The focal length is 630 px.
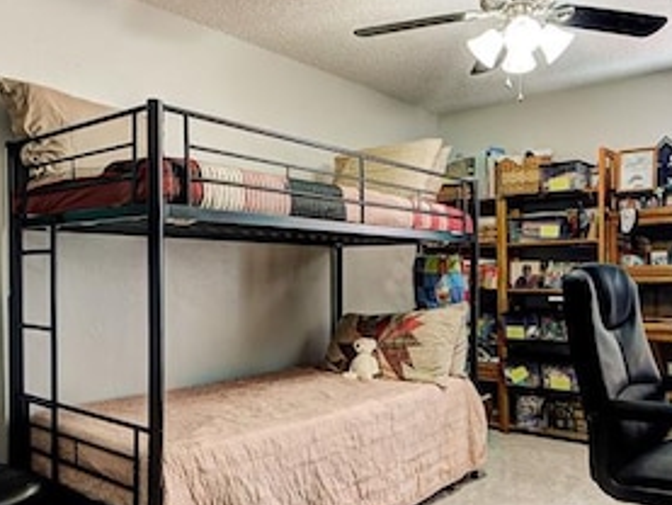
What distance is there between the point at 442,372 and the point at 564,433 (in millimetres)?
1373

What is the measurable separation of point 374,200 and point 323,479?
129 centimetres

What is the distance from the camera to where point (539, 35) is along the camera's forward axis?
245 centimetres

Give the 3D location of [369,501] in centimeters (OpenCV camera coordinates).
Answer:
(16, 110, 269)

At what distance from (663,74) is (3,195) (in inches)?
155

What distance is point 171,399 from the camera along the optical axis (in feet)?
10.0

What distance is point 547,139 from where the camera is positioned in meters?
4.68

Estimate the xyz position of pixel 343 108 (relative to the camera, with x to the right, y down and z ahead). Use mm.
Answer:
(84, -981, 4474)

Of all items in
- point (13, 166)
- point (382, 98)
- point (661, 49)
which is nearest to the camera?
point (13, 166)

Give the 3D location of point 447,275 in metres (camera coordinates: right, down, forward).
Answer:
(0.75, 0.16, 4.03)

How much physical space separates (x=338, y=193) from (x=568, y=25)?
1185mm

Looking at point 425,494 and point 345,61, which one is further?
point 345,61

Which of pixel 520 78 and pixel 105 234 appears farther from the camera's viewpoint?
pixel 520 78

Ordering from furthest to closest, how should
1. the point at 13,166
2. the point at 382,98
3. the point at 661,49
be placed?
the point at 382,98, the point at 661,49, the point at 13,166

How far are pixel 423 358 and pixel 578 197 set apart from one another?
181 cm

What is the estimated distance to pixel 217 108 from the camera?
12.0ft

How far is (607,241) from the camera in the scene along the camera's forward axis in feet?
13.2

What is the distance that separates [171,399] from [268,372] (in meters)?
0.85

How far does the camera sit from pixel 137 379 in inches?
127

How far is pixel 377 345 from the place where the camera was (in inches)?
141

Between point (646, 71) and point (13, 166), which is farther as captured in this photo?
point (646, 71)

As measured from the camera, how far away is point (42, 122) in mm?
2657

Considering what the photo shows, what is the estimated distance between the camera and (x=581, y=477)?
331 centimetres
